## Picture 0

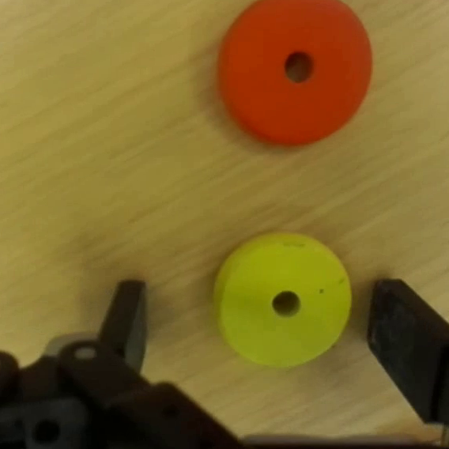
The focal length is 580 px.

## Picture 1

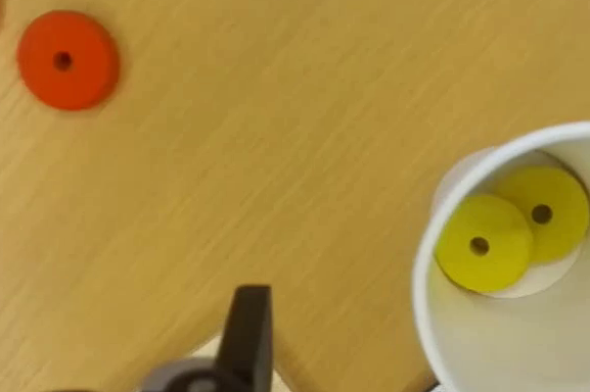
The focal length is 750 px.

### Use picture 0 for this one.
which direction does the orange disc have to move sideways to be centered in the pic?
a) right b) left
b) left

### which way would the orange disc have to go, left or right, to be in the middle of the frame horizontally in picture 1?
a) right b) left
a) right

